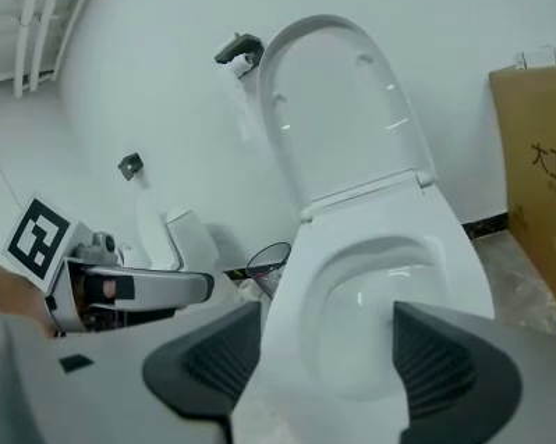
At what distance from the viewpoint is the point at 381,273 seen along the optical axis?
0.494m

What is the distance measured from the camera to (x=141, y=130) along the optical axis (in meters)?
1.232

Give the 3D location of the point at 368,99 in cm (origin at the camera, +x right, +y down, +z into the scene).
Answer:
(21.9, -30.9, 44.1)

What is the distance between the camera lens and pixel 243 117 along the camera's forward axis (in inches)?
29.21

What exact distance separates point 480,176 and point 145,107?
176.6 centimetres

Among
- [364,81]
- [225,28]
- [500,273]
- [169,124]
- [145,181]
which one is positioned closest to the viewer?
[364,81]

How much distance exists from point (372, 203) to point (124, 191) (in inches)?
78.59

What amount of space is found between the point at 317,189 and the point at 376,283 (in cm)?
30.4

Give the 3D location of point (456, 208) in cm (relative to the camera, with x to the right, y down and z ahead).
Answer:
(70.4, -4.2, 65.2)

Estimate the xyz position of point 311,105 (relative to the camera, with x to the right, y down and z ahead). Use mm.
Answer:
(82, -318, 514)

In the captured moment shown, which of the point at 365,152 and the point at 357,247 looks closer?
the point at 357,247

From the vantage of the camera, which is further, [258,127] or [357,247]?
[258,127]

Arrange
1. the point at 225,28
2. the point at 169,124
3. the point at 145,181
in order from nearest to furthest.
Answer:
1. the point at 225,28
2. the point at 169,124
3. the point at 145,181

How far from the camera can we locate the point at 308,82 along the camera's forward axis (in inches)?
19.52

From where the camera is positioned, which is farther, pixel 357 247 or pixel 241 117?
pixel 241 117

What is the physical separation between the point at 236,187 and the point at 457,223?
3.219ft

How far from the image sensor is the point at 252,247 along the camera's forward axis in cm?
126.4

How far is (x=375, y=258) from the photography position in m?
0.469

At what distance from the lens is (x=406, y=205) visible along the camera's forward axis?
1.342ft

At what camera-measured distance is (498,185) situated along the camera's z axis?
528mm

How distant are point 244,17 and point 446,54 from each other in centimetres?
78.3

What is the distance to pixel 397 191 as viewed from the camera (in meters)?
0.455

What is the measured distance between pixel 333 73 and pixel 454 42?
0.457 m
